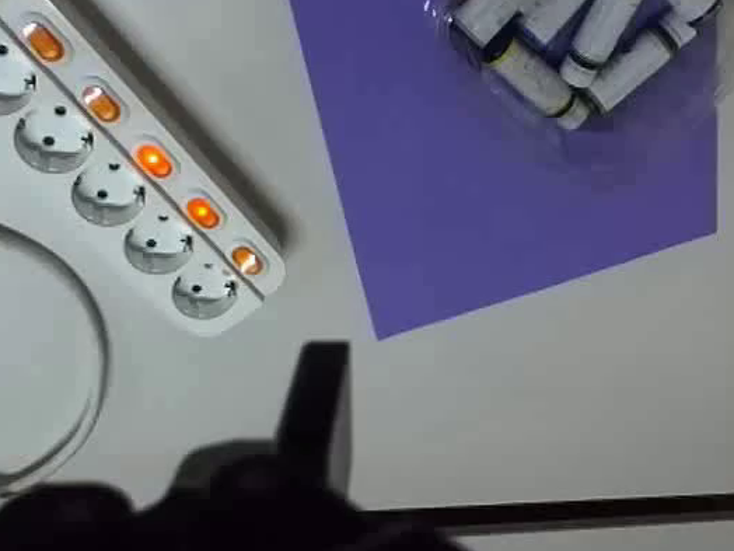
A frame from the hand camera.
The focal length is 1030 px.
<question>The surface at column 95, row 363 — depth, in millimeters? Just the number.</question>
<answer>663</answer>
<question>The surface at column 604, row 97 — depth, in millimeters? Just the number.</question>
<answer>622</answer>
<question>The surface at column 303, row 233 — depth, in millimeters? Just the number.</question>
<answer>659</answer>
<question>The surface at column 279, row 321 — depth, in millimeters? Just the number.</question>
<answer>692</answer>
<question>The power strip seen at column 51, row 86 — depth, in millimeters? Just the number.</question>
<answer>534</answer>
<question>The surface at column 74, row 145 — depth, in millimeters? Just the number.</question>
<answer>570</answer>
